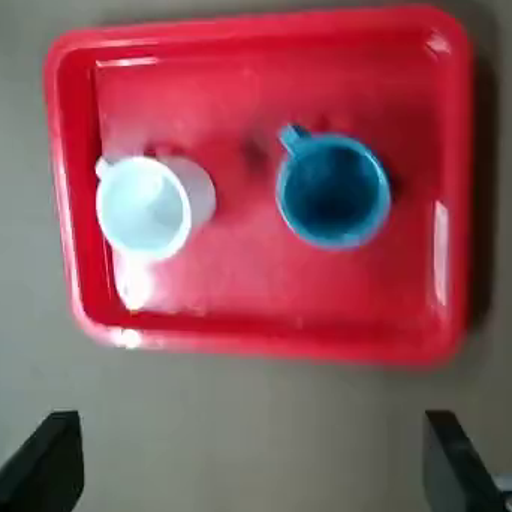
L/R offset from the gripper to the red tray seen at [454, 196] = Right 12.5 centimeters
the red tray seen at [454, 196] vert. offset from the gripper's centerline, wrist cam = Up 3.5 centimeters
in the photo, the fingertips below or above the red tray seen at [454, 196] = Below
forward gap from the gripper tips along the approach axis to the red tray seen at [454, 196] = 26.4 centimeters
